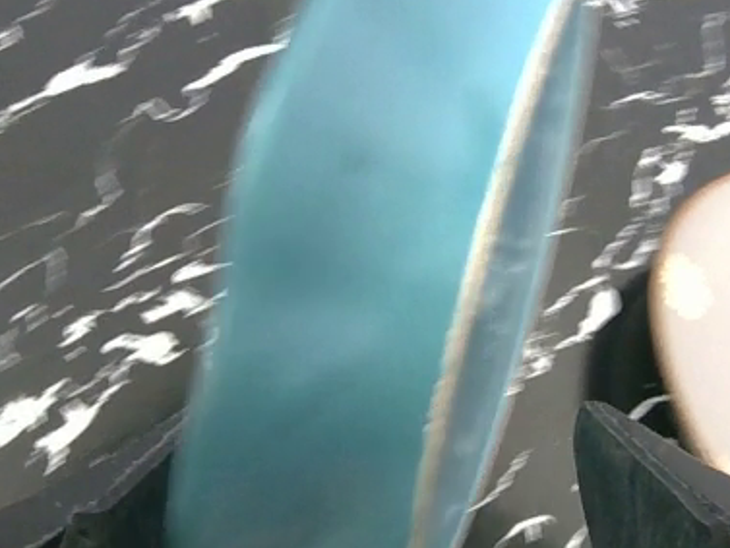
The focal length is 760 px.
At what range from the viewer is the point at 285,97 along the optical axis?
9.3cm

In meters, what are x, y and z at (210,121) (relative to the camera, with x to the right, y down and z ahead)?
(-0.066, -0.065, 0.334)

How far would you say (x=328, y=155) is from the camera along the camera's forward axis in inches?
3.79

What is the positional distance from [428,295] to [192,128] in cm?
24.7

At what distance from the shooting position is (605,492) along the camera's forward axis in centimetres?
12.7

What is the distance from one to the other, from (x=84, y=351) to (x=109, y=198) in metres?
0.068

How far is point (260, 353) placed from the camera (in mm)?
96

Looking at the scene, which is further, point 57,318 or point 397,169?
point 57,318

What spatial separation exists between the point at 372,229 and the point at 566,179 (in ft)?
0.889

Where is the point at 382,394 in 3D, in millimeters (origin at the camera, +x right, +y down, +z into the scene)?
(3, 17, 106)

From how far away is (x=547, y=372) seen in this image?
289mm

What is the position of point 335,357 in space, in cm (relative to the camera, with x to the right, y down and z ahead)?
(-0.4, 1.1, 10.1)

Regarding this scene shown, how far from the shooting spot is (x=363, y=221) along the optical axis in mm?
100

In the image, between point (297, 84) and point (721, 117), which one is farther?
point (721, 117)

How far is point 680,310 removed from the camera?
28.4cm

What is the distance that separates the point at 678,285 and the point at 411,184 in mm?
220

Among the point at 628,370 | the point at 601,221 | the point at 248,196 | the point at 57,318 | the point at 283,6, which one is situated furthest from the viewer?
the point at 283,6

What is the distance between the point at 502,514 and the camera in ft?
0.831

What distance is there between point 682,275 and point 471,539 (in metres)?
0.134

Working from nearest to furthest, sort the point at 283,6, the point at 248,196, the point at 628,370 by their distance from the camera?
the point at 248,196 → the point at 628,370 → the point at 283,6

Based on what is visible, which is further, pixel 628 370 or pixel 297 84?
pixel 628 370

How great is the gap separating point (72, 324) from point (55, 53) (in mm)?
139

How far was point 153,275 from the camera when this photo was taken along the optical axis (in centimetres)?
28.5
